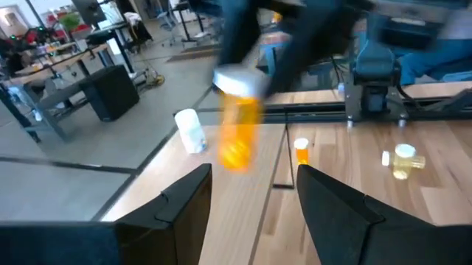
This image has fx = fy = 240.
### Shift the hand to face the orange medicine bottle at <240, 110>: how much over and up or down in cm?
0.9 cm left / 2.6 cm up

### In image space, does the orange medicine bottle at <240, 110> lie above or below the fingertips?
above

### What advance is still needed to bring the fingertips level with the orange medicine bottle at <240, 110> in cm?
around 1.8 cm

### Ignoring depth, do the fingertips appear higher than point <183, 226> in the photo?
yes

